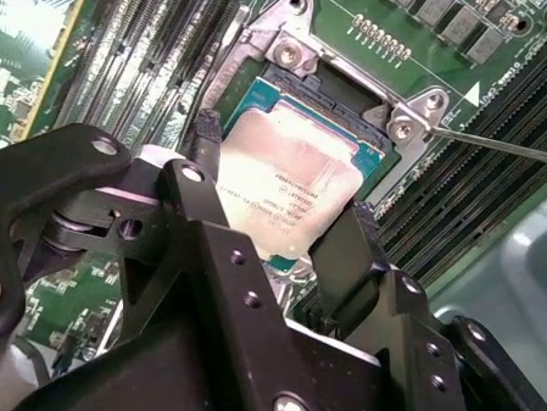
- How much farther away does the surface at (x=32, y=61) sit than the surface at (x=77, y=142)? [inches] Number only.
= 2.1
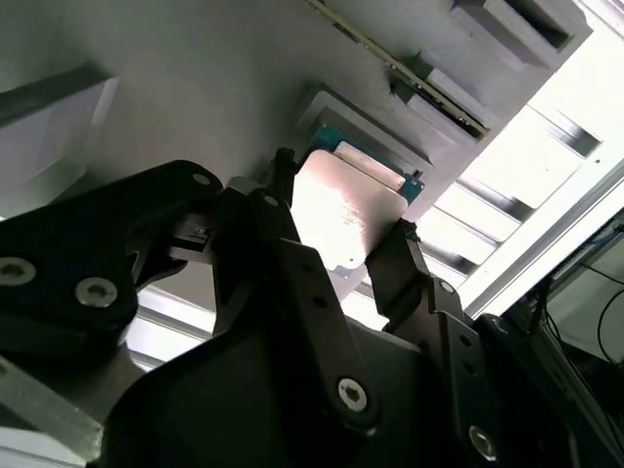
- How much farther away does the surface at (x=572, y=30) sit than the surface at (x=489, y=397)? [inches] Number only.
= 1.7
